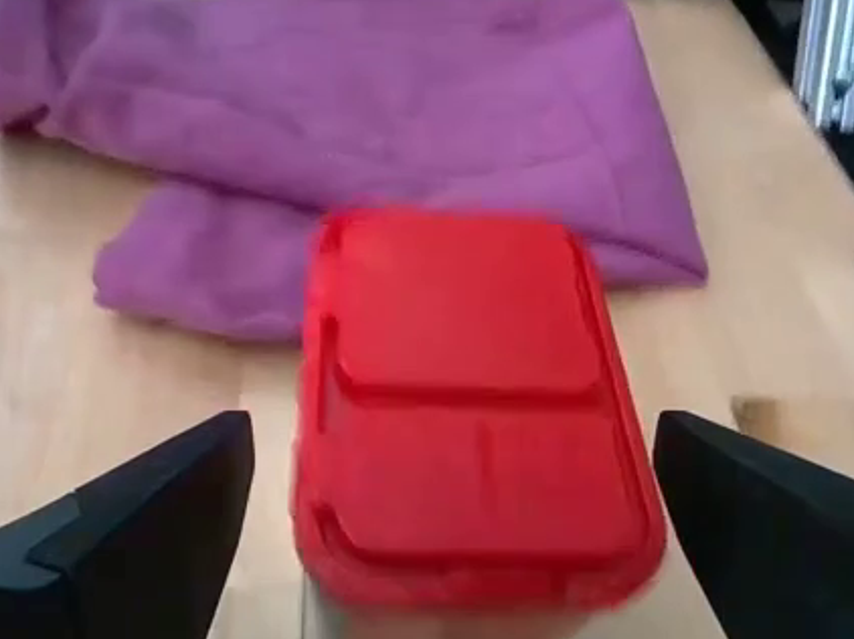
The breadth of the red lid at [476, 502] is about 5 cm.
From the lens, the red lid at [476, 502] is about 8 cm away.
